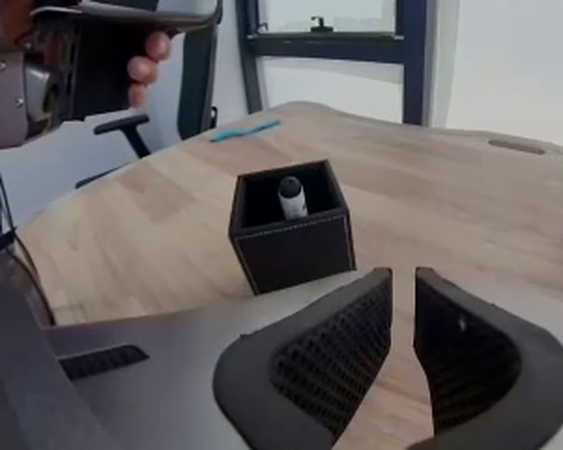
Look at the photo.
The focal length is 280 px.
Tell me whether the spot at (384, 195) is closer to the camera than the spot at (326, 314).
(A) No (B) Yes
(A)

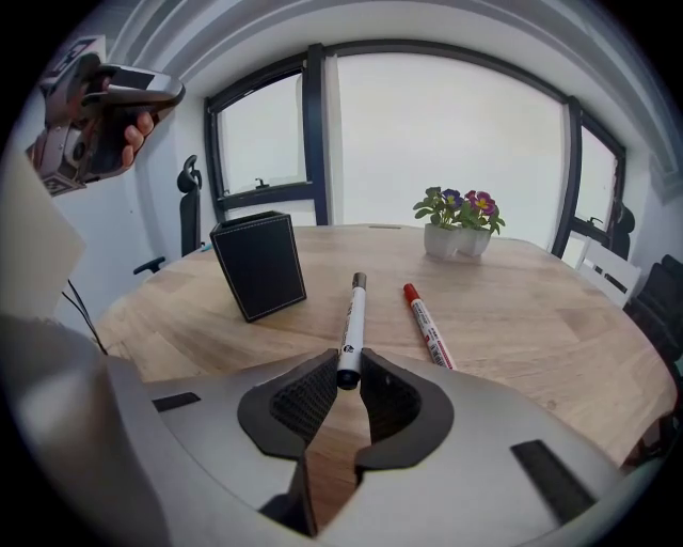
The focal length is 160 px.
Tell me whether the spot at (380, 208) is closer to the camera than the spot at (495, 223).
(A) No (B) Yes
(A)

